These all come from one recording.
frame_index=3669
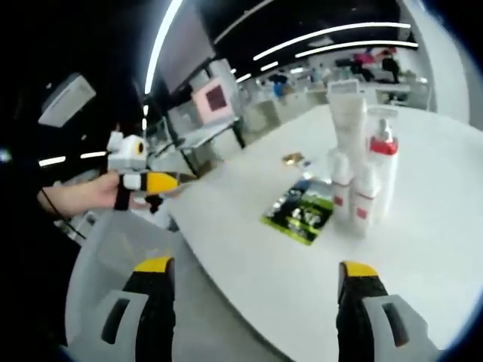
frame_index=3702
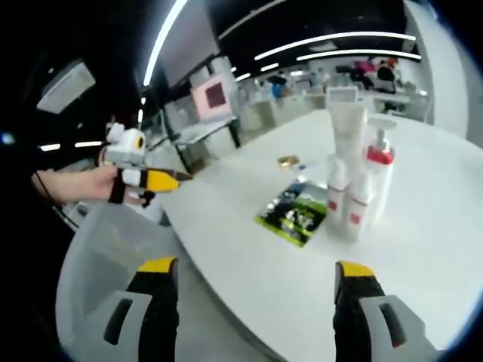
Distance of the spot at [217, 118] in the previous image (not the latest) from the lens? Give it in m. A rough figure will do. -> 0.79 m
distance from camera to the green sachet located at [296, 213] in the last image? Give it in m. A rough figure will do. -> 0.29 m
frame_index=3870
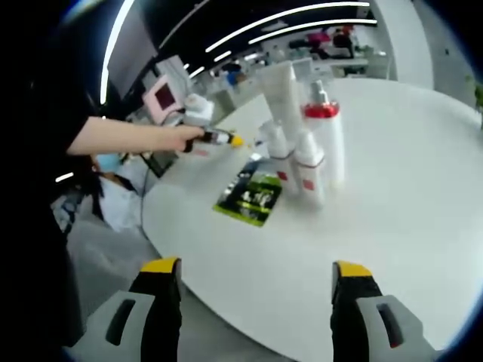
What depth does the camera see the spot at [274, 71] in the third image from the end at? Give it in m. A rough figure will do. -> 3.49 m
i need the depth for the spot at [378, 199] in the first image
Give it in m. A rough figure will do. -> 0.16 m
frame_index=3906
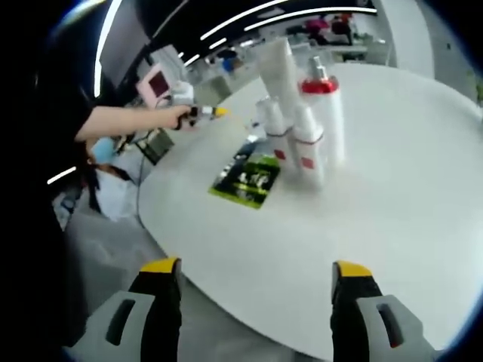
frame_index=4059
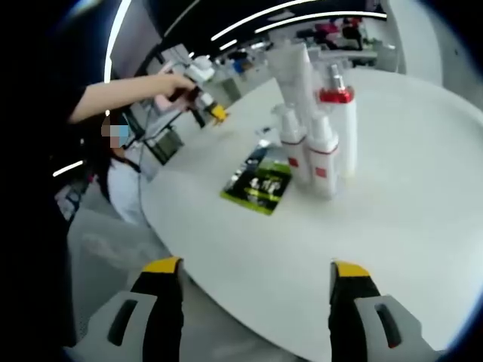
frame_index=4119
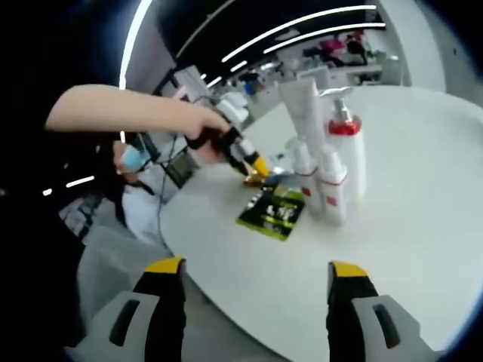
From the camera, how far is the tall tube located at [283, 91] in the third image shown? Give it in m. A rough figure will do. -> 0.16 m
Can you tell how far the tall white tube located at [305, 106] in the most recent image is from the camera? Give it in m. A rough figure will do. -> 0.16 m
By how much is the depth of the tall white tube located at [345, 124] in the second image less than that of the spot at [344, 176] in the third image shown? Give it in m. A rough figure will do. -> 0.04 m
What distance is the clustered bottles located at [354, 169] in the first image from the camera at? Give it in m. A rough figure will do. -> 0.17 m
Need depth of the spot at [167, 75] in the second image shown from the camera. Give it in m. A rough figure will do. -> 0.74 m
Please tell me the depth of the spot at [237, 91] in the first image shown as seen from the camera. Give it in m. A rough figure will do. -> 3.72 m
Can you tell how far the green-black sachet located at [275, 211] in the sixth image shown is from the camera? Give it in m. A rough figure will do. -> 0.28 m
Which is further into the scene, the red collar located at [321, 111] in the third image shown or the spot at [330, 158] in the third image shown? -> The spot at [330, 158] in the third image shown
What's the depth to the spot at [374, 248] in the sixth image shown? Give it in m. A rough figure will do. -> 0.15 m
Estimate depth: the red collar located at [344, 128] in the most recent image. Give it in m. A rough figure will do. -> 0.15 m
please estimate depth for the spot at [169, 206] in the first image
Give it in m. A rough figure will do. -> 0.54 m
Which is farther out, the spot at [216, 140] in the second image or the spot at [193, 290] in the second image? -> The spot at [216, 140] in the second image
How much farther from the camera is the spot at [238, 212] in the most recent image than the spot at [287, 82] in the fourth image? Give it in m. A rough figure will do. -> 0.18 m
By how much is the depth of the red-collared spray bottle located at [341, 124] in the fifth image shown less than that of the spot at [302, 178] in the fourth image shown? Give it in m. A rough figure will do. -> 0.07 m
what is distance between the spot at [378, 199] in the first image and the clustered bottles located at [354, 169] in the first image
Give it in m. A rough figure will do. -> 0.05 m
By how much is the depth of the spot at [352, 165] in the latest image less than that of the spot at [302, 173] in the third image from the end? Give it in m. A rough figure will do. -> 0.03 m
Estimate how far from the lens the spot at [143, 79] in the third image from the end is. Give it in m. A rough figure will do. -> 0.55 m
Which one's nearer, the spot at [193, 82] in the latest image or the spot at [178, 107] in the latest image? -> The spot at [178, 107] in the latest image
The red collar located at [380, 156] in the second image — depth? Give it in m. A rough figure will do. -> 0.15 m
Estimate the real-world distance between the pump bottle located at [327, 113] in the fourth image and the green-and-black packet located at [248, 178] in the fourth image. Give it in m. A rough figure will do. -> 0.16 m
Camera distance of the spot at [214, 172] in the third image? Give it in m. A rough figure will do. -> 0.40 m
